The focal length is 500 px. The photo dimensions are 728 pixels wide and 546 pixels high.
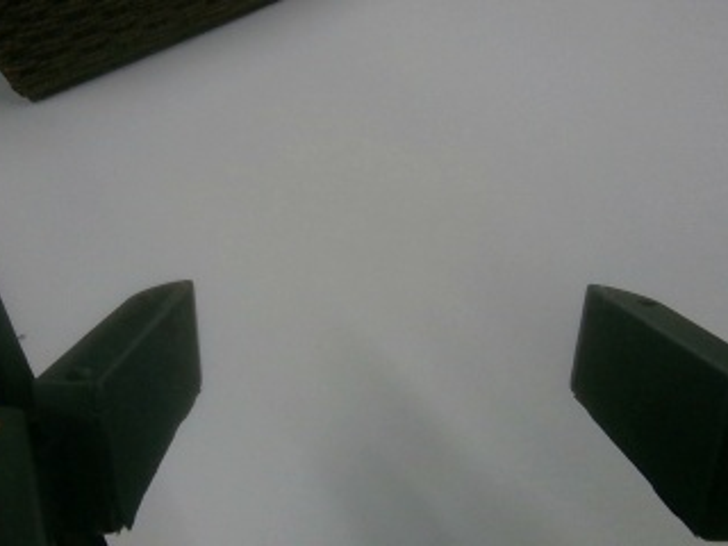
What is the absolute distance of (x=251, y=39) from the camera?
381 millimetres

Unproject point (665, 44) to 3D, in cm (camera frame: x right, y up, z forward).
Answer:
(19.9, 15.1, 33.4)

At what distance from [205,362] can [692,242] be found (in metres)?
0.22

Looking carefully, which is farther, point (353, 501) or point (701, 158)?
point (701, 158)

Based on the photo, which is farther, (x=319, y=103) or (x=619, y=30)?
(x=619, y=30)

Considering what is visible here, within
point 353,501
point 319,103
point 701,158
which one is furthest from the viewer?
point 319,103

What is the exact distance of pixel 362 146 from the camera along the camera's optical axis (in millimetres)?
285

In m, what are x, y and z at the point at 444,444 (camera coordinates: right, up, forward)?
(0.028, -0.061, 0.175)

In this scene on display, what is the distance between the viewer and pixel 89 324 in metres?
0.22

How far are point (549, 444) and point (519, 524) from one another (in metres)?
0.03

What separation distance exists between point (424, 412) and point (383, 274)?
0.07 metres

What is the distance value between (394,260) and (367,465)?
3.69 inches

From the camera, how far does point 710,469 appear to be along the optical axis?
0.07 meters

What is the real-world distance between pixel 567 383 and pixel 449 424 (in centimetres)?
4.8

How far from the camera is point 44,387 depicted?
6.1 centimetres

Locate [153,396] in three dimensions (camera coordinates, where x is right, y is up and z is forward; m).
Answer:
(-0.033, -0.020, 0.077)

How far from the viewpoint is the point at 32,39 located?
0.32 meters

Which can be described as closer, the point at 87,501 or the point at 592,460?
the point at 87,501

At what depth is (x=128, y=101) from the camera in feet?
1.10

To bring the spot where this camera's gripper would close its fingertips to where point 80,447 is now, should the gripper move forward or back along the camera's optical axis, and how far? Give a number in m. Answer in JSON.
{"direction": "back", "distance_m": 0.050}

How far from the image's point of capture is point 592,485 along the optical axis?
164 millimetres

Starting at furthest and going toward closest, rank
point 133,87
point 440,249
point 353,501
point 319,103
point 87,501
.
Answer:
point 133,87, point 319,103, point 440,249, point 353,501, point 87,501

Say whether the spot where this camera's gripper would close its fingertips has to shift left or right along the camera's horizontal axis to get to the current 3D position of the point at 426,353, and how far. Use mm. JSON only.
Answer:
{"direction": "right", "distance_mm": 21}

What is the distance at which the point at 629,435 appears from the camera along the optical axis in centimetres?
8.6

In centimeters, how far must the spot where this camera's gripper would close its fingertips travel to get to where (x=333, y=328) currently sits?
9.8

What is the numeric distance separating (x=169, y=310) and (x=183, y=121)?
266 millimetres

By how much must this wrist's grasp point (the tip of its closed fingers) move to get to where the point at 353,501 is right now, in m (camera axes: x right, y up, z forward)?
(-0.007, -0.070, 0.053)
